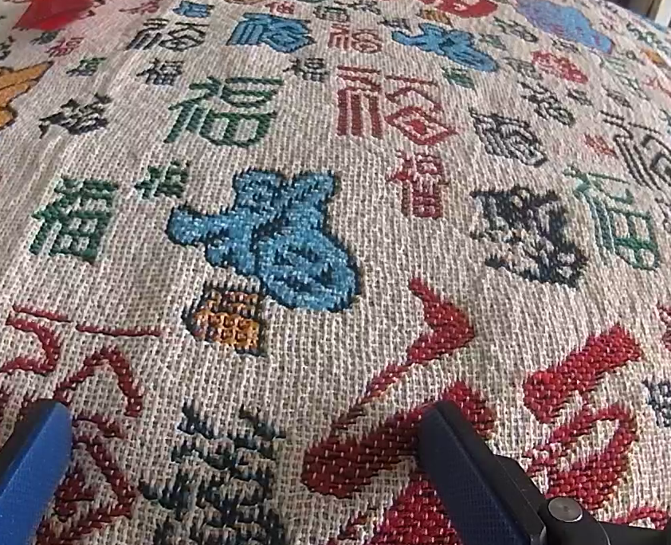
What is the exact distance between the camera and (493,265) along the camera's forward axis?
160mm

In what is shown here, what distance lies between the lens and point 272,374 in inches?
4.94

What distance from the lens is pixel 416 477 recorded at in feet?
0.374

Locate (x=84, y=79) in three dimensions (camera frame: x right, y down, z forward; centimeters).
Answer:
(-11.8, -9.6, 20.3)

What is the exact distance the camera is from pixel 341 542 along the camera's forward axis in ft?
0.333

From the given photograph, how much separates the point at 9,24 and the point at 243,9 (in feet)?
0.533

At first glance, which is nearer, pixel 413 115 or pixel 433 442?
pixel 433 442

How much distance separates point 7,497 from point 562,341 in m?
0.152

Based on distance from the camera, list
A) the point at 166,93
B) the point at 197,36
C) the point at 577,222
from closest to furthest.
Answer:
the point at 577,222, the point at 166,93, the point at 197,36

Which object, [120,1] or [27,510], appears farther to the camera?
[120,1]

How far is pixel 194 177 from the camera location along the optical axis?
16.7 centimetres

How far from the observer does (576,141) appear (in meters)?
0.220

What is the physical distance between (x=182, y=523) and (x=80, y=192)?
11.9 cm

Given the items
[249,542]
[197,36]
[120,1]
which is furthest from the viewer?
[120,1]

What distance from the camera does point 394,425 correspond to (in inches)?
4.79

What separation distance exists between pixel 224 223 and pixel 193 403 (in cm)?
6.3

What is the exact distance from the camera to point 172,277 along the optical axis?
139 millimetres

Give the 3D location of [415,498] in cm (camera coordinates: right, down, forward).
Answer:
(2.1, 5.4, 11.0)

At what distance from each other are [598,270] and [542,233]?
1.05 inches

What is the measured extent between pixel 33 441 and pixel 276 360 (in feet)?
0.215

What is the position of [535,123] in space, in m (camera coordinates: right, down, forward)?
(0.101, -0.072, 0.223)

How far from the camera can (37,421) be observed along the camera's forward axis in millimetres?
88

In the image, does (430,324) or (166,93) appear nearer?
(430,324)
